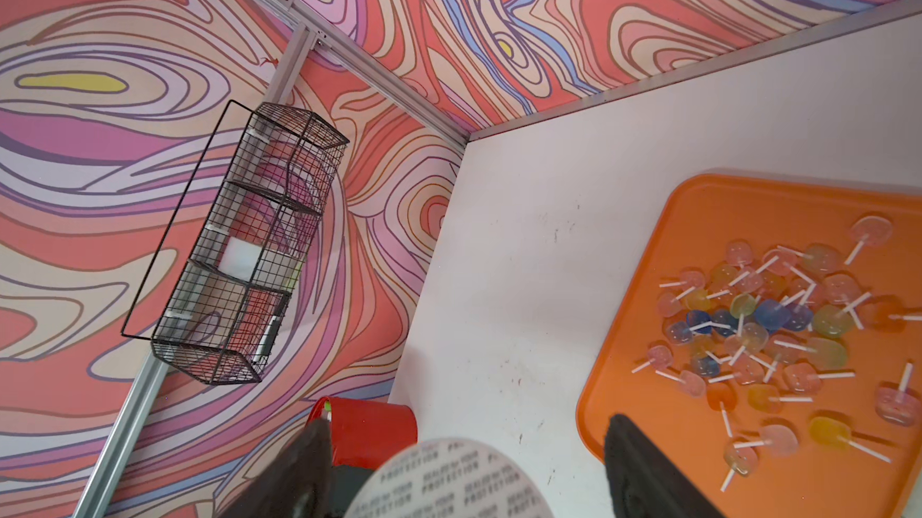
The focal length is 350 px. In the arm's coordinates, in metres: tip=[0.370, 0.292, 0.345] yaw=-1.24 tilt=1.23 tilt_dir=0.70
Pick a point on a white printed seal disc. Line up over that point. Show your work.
White printed seal disc: at (447, 498)
Where the gripper would land: (473, 435)
Offset right in the image ≈ 0.003 m
Offset up in the image ≈ -0.014 m
Image right, in the arm's axes = (cos(yaw), sin(yaw)) = (cos(-1.24), sin(-1.24)) = (0.325, -0.946)
Image up, in the arm's axes = (-sin(yaw), cos(yaw)) = (0.946, 0.325)
Move = offset right × image right + offset up × image up = 0.003 × (0.325, -0.946) + (-0.014) × (0.946, 0.325) = (-0.012, -0.007) m
New position = tip + move = (0.370, 0.292) + (-0.012, -0.007) = (0.358, 0.285) m
Distance to move = √((-0.012)² + (-0.007)²) = 0.014 m
Already lined up (within 0.02 m)? 0.014 < 0.02, so yes
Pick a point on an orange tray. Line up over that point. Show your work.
Orange tray: at (694, 215)
Where the gripper would land: (473, 435)
Offset right in the image ≈ 0.032 m
Offset up in the image ≈ 0.229 m
Image right, in the arm's axes = (cos(yaw), sin(yaw)) = (cos(-1.24), sin(-1.24)) = (0.325, -0.946)
Image up, in the arm's axes = (-sin(yaw), cos(yaw)) = (0.946, 0.325)
Move = offset right × image right + offset up × image up = 0.032 × (0.325, -0.946) + 0.229 × (0.946, 0.325) = (0.227, 0.044) m
New position = tip + move = (0.370, 0.292) + (0.227, 0.044) = (0.597, 0.336) m
Distance to move = √(0.227² + 0.044²) = 0.231 m
Already lined up (within 0.02 m)? 0.231 ≥ 0.02, so no
